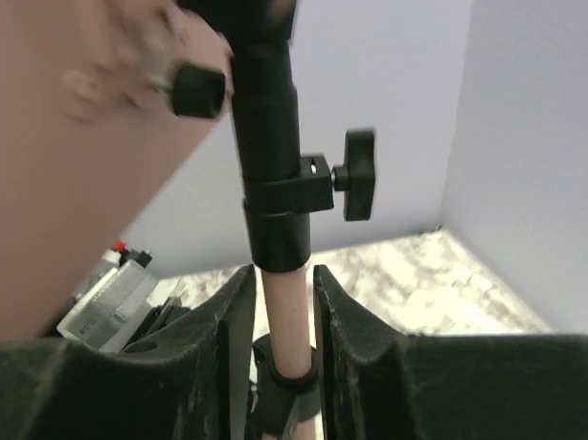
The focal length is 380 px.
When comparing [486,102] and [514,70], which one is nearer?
[514,70]

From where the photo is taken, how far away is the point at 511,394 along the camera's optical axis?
1.18 inches

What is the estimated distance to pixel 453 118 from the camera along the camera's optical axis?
0.740 m

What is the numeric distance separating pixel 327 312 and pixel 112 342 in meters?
0.180

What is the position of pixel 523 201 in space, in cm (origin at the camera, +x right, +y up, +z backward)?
(37.9, 3.1, -61.0)

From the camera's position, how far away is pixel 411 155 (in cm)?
76.1

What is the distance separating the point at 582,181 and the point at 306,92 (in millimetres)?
435

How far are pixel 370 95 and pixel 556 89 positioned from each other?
28.6cm

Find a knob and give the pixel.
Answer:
(359,173)

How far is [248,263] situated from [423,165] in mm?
425

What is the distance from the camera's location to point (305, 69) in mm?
633

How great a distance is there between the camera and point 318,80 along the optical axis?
0.647 meters

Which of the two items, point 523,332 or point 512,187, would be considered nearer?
point 523,332

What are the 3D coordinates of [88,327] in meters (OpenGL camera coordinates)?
(-0.117, -0.061, -0.213)

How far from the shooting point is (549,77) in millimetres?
525

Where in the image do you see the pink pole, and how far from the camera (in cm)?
[282,318], 18.5 cm

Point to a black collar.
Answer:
(277, 197)

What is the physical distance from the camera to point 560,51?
1.642 ft

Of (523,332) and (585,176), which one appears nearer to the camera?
(585,176)

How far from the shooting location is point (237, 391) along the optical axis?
0.099 metres
